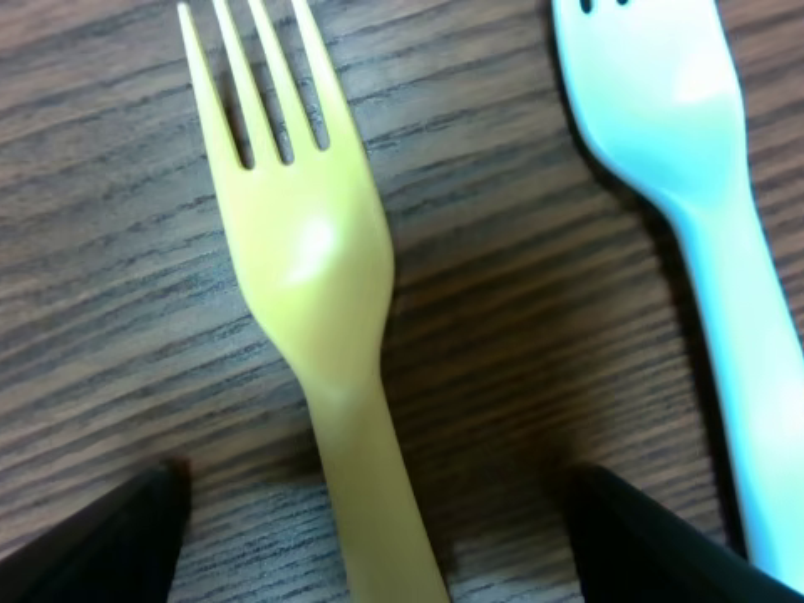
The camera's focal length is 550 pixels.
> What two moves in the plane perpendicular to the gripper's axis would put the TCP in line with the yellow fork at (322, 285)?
0.7 centimeters to the left / 3.8 centimeters up
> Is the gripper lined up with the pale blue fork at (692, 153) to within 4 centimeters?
Nope
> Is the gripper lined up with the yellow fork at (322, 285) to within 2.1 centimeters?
Nope
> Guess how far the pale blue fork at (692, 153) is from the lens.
Approximately 8.1 centimeters
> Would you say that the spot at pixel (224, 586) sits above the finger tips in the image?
Nope
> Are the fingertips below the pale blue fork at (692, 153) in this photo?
Yep
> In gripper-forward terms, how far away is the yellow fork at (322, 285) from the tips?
Approximately 0.5 centimeters
